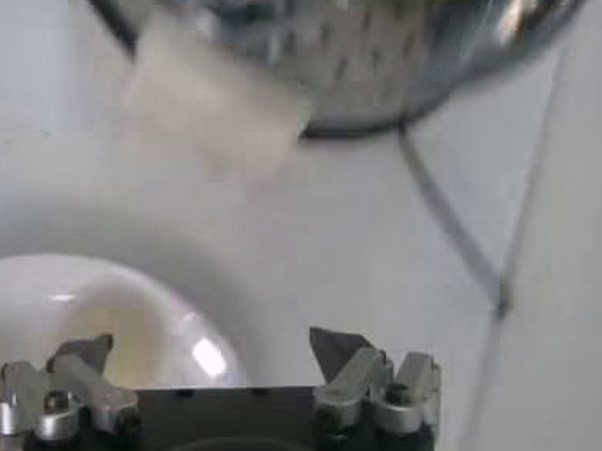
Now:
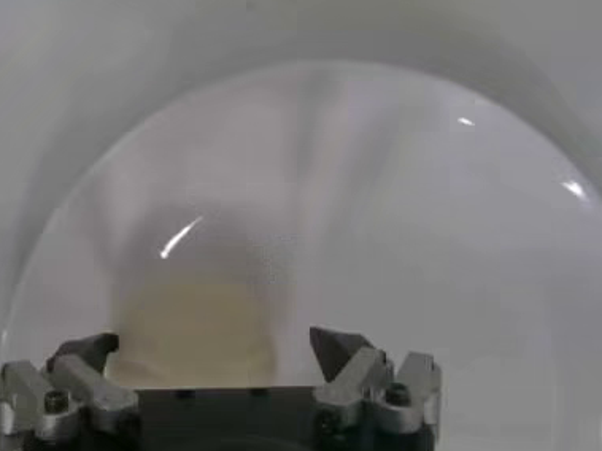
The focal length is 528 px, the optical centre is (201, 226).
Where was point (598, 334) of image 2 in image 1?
out of view
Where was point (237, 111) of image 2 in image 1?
[39, 273]
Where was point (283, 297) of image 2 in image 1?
hidden
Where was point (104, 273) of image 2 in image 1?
out of view
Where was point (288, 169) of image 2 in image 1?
[65, 317]
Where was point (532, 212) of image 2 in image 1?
[220, 382]
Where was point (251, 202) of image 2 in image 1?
[34, 334]
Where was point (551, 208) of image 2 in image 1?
[232, 383]
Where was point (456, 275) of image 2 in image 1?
hidden
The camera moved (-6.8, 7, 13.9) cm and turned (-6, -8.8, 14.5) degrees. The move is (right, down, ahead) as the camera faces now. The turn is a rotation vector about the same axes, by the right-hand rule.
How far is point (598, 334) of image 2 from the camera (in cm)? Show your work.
Match in image 1: out of view, so can't triangulate
Depth by eye ≈ 26.6 cm
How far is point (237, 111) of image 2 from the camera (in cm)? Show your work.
Match in image 1: (39, 273)
Lens distortion: small
With the camera's turn undone = (39, 273) rotated by (6, 8.8, -14.5) degrees = (134, 245)
Shift in y = 245 - 111 = 134 px
Pixels from centre = 245 - 226 = 19 px
Depth = (focal length · move down - pixels from centre · move ahead) / shift = (528 · 7 - 19 · 13.9) / 134 = (3696 - 264.1) / 134 = 3431.9 / 134 = 25.6 cm
